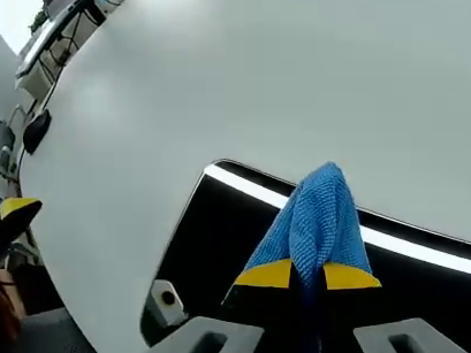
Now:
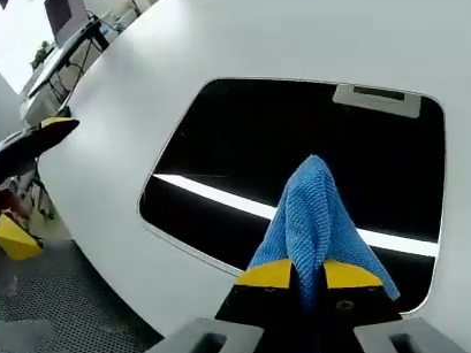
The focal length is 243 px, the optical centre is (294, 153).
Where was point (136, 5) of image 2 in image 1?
out of view
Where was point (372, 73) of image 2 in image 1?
[447, 204]
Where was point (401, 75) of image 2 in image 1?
out of view
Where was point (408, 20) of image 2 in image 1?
out of view
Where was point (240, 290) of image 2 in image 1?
on the gripper
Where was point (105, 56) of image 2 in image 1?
[92, 43]
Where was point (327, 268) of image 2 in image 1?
on the gripper
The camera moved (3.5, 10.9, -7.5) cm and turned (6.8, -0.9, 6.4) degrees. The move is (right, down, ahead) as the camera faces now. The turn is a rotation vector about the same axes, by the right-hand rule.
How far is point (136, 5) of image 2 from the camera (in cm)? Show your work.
Match in image 1: out of view, so can't triangulate
Depth ~ 306.4 cm
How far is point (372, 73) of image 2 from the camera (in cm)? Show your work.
Match in image 1: (447, 204)
Lens distortion: too large to triangulate
Depth ~ 20.1 cm
